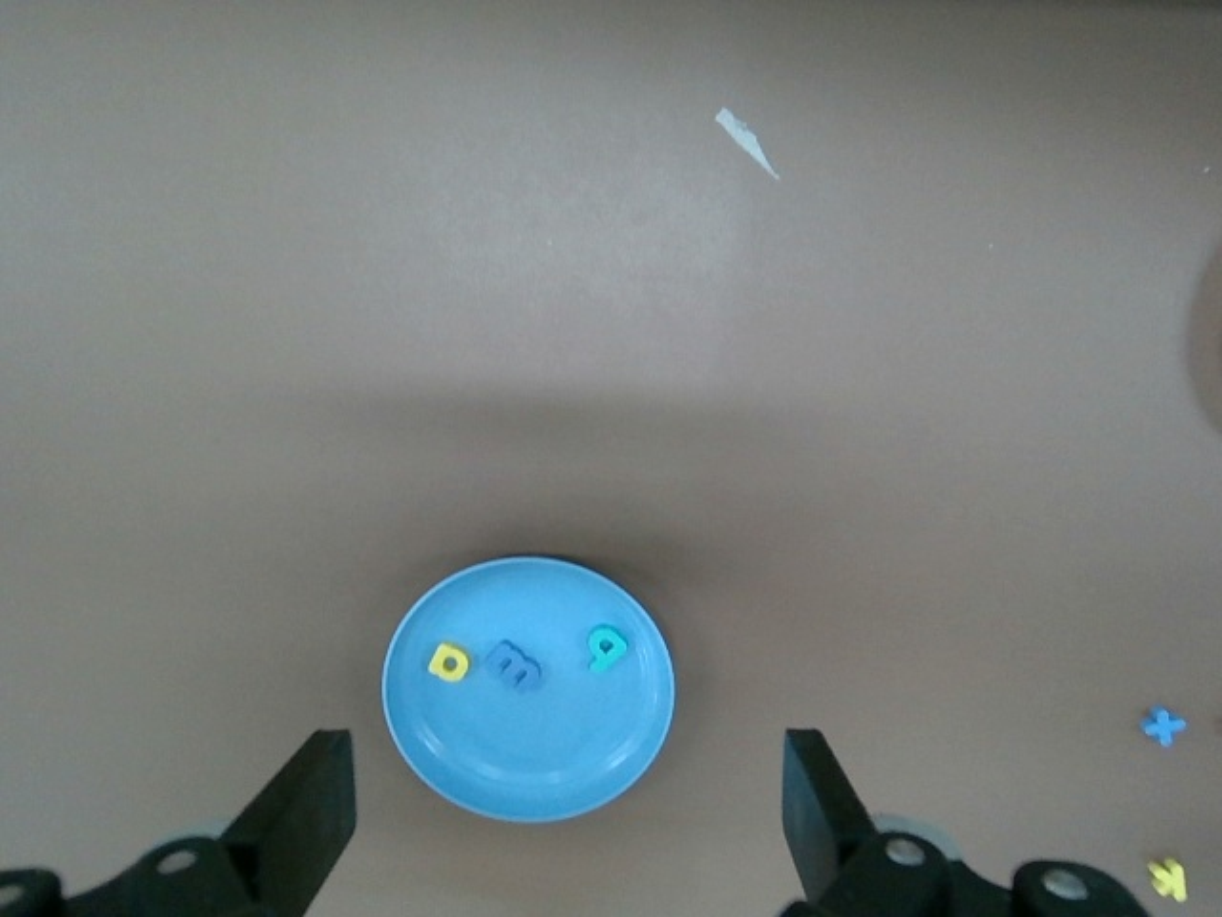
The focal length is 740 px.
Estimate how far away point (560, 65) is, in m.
0.446
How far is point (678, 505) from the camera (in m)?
0.505
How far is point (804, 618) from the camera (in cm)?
52.4
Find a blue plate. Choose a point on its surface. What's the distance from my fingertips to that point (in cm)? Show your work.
Where the fingertips would meet: pixel (570, 746), depth ≈ 16.4 cm
Blue plate: pixel (527, 677), depth ≈ 51.8 cm
Forward = object depth - fingertip depth = 51.8 - 16.4 = 35.4 cm
Right of the fingertips ≈ -5.2 cm
Down from the fingertips ≈ 8.5 cm
Distance = √(forward² + right² + down²) = √(35.4² + (-5.2)² + 8.5²) = 36.8 cm
